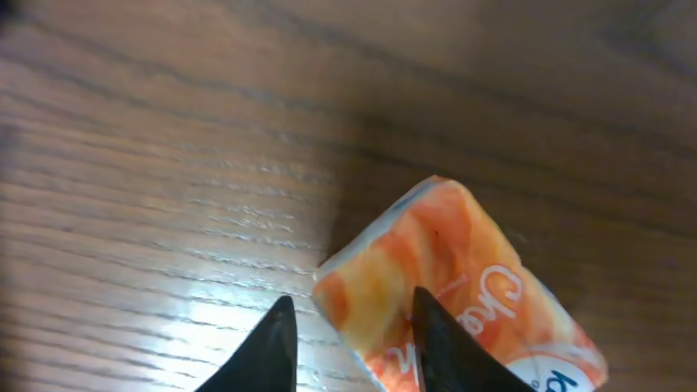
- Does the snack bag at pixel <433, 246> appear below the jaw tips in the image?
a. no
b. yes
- a
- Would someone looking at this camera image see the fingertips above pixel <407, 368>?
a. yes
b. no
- a
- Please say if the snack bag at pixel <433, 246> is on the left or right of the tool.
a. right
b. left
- a
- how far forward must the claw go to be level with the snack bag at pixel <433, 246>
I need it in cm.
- 0.6 centimetres
